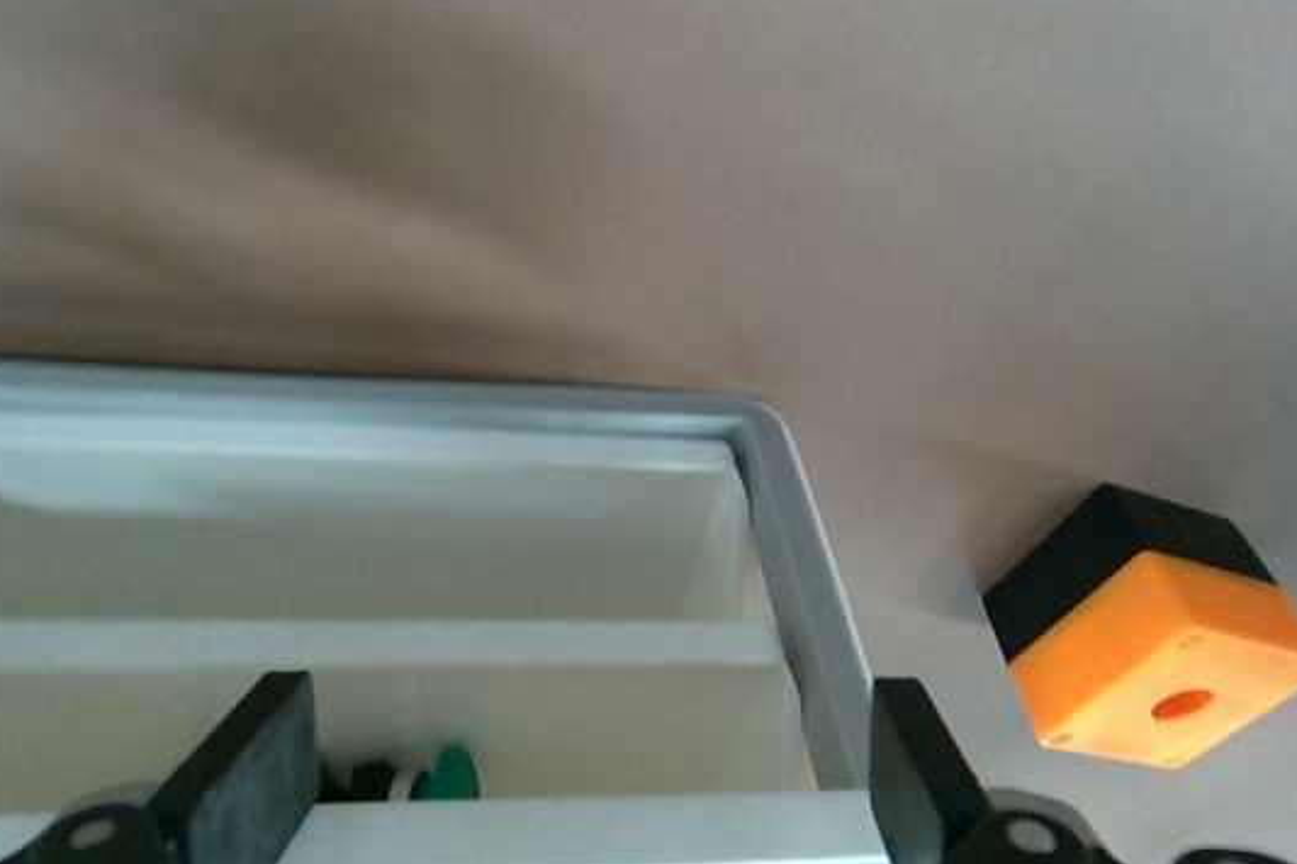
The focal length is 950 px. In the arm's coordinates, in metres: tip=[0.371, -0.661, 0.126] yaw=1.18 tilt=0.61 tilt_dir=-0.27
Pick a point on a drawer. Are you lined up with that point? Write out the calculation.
Drawer: pixel (597, 853)
Spot straight below the gripper: (571, 288)
Gap right in the image ≈ -0.002 m
Gap up in the image ≈ -0.027 m
Image right, in the arm's axes = (cos(yaw), sin(yaw)) = (cos(1.18), sin(1.18)) = (0.381, 0.925)
Image up, in the arm's axes = (-sin(yaw), cos(yaw)) = (-0.925, 0.381)
Move = gap right × image right + gap up × image up = -0.002 × (0.381, 0.925) + (-0.027) × (-0.925, 0.381) = (0.024, -0.012) m
Goal = tip + move = (0.371, -0.661) + (0.024, -0.012) = (0.395, -0.673) m
Distance to move = √(0.024² + (-0.012)²) = 0.027 m
Lined up (within 0.02 m)? 0.027 ≥ 0.02, so no
